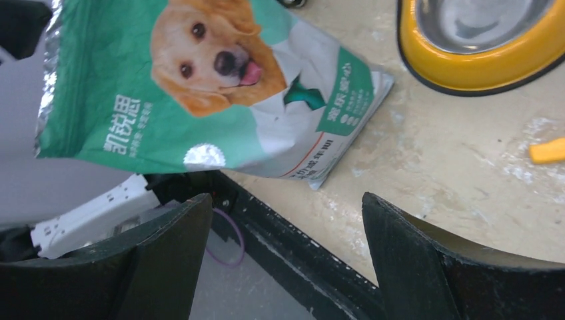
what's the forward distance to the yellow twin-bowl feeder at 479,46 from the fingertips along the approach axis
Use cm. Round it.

25 cm

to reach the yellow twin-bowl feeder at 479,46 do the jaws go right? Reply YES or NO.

YES

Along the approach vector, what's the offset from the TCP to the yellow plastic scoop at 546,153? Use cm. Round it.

13 cm

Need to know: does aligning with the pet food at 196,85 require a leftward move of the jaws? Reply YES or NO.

YES

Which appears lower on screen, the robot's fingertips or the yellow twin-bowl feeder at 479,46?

the robot's fingertips

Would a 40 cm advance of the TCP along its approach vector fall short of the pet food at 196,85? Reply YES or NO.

NO

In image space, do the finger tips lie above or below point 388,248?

above

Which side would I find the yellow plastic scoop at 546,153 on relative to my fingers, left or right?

right

